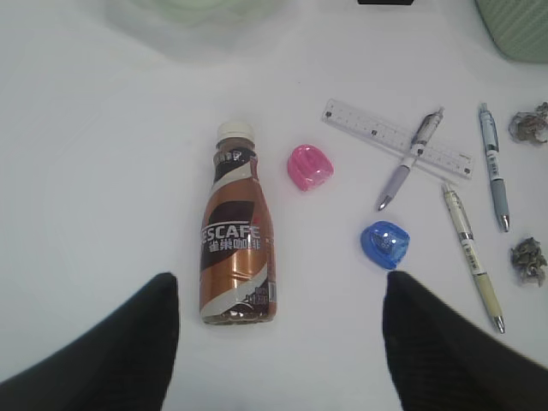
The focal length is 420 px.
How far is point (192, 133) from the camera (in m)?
0.389
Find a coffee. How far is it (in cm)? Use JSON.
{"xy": [237, 248], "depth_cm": 30.3}
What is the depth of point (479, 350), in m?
0.079
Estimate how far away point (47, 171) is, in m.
0.348
